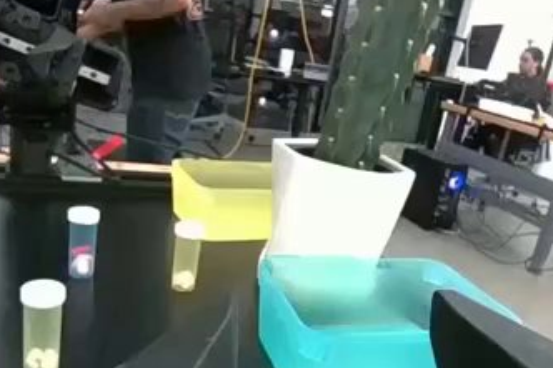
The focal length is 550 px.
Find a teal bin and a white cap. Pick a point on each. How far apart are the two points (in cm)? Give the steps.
Teal bin: pixel (343, 313), depth ≈ 48.3 cm
White cap: pixel (44, 290), depth ≈ 34.0 cm
Difference across the image ≈ 20.4 cm
Depth difference = 48.3 − 34.0 = 14.3 cm
Distance = √(difference across the image² + depth difference²) = √(20.4² + 14.3²) = 24.9 cm
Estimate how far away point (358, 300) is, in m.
0.48
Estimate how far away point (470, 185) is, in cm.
369.2
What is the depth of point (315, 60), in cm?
467.4
